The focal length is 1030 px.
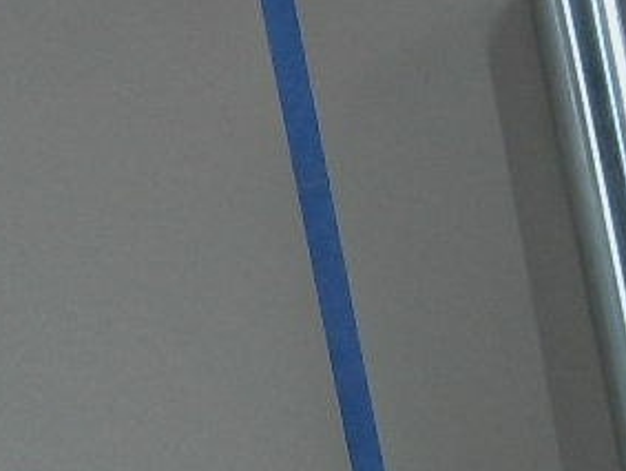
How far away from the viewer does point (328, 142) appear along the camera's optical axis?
0.307 m

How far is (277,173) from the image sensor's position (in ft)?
1.008

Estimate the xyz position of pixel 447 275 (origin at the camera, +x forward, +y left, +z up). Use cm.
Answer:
(30.8, -4.0, -1.2)

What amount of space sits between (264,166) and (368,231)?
0.036m

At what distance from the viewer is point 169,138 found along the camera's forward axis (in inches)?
12.10

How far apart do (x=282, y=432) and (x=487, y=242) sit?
0.277ft

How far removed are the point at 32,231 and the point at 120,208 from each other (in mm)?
27

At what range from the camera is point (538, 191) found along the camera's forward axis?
30.7 cm

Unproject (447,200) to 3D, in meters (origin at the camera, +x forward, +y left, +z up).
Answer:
(0.307, -0.040, 0.010)

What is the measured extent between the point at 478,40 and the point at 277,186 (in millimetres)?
73

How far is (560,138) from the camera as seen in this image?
11.64 inches

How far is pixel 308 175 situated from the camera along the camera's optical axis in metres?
0.307

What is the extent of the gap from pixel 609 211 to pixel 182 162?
12.4 centimetres

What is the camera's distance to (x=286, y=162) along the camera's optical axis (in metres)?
0.307

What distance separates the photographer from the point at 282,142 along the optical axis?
1.007ft

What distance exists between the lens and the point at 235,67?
30.7 cm

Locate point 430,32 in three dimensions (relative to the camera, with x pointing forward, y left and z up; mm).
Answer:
(306, -34, 59)
